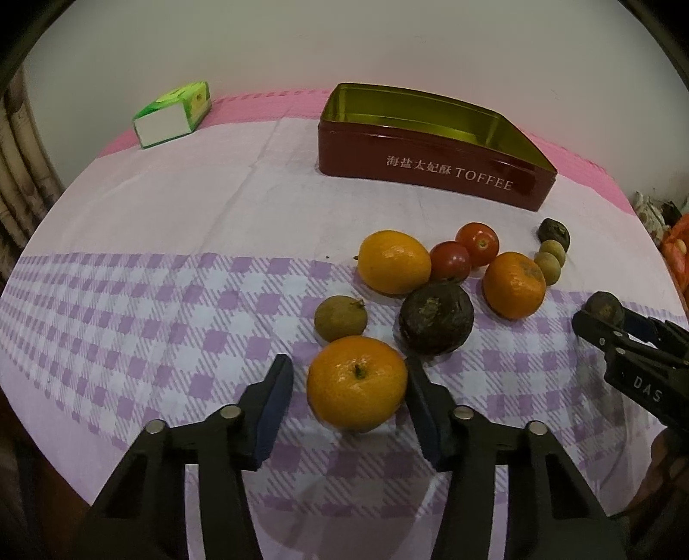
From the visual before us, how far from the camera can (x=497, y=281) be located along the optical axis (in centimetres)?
13.2

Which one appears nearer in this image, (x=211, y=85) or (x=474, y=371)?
(x=474, y=371)

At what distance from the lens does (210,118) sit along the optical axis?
325 mm

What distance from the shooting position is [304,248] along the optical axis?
6.54 inches

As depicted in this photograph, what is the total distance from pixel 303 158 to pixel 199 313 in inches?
6.95

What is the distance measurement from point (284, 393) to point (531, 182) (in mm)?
259

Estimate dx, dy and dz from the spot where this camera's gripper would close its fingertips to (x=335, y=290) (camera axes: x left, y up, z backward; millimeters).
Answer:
(5, 35, -19)

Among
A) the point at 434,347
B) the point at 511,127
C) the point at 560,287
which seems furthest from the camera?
the point at 511,127

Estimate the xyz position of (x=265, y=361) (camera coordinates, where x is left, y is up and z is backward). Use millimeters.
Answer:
(40, -35, -125)

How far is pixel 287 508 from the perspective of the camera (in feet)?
0.277

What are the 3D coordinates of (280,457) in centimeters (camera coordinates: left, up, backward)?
(2.9, -7.4, -9.9)

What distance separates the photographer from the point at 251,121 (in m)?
0.299

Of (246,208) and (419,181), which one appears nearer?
(246,208)

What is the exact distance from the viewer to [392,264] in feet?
0.422

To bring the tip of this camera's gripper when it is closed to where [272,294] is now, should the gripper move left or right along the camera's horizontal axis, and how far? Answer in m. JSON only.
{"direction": "left", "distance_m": 0.041}

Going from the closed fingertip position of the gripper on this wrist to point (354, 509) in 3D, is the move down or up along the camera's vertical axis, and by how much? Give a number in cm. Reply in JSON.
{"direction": "down", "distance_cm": 6.0}

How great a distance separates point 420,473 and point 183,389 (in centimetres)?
12.3

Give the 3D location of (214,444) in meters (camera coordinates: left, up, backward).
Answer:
(0.037, -0.044, -0.059)

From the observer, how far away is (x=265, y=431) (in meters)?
0.077

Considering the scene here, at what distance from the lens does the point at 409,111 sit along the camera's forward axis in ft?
0.972

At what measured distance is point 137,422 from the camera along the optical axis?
0.097 meters

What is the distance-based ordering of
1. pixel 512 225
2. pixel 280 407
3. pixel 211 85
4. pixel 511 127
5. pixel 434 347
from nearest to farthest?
pixel 280 407 < pixel 434 347 < pixel 512 225 < pixel 511 127 < pixel 211 85

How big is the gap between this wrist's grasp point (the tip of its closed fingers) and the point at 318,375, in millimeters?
35

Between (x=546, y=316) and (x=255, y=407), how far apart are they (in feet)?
0.604

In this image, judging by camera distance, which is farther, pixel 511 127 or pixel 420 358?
pixel 511 127

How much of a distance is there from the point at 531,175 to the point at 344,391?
9.40 inches

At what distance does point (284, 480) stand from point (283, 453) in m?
0.013
